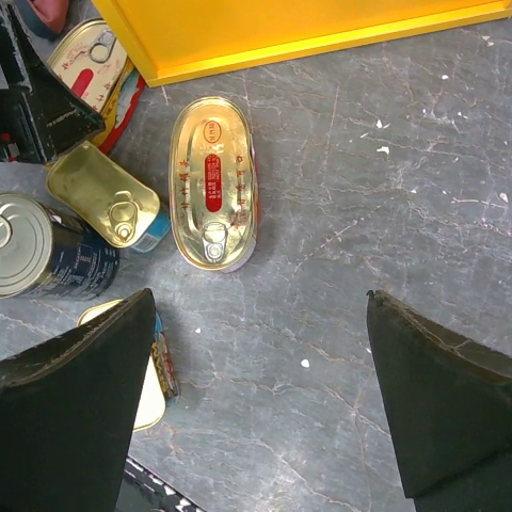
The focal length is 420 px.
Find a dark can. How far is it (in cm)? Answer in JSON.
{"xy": [21, 248], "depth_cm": 28.4}
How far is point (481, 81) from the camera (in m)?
0.378
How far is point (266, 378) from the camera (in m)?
0.359
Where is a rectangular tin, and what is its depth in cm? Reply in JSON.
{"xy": [128, 213], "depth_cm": 34.0}
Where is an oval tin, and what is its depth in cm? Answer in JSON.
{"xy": [213, 178], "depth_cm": 34.7}
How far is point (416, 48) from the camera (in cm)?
38.8
